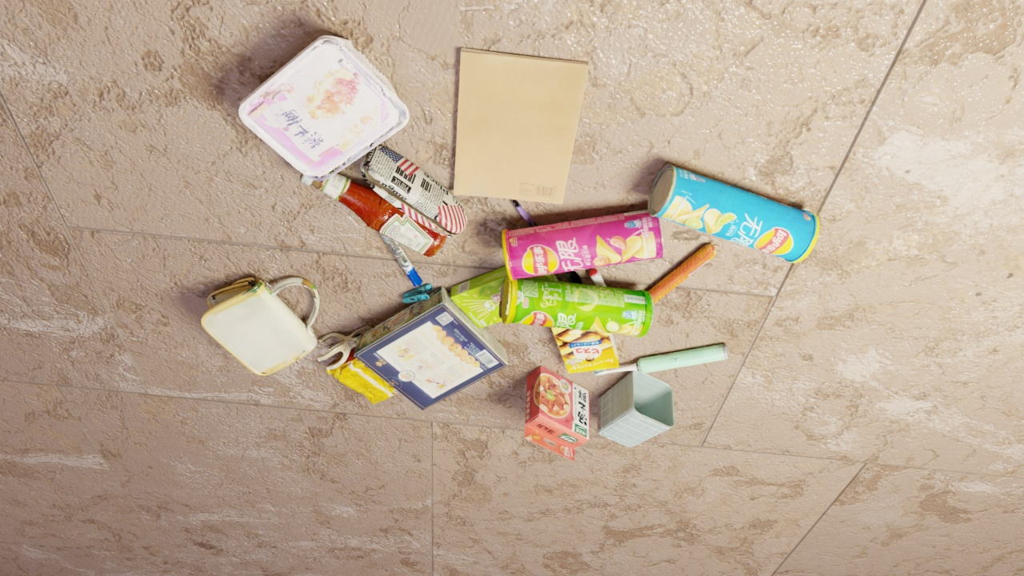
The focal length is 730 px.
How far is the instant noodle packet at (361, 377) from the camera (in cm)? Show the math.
Opposite edges: (328, 371), (394, 394)
Actual size parallel to the image plane ≈ 12.2 cm
Apparent size = sqrt((394 - 328)^2 + (394 - 371)^2) = 70 px
Depth = focal length * actual size / apparent size = 730 * 12.2 / 70 = 127.2 cm
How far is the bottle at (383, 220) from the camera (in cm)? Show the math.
Opposite edges: (304, 175), (433, 255)
Actual size parallel to the image plane ≈ 20.4 cm
Apparent size = sqrt((433 - 304)^2 + (255 - 175)^2) = 152 px
Depth = focal length * actual size / apparent size = 730 * 20.4 / 152 = 98.0 cm
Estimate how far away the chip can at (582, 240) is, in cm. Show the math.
Opposite edges: (504, 256), (661, 234)
Actual size parallel to the image plane ≈ 21.5 cm
Apparent size = sqrt((661 - 504)^2 + (256 - 234)^2) = 159 px
Depth = focal length * actual size / apparent size = 730 * 21.5 / 159 = 98.7 cm
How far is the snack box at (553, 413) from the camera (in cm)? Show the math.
Opposite edges: (557, 373), (557, 453)
Actual size parallel to the image plane ≈ 13.7 cm
Apparent size = 453 - 373 = 80 px
Depth = focal length * actual size / apparent size = 730 * 13.7 / 80 = 125.0 cm
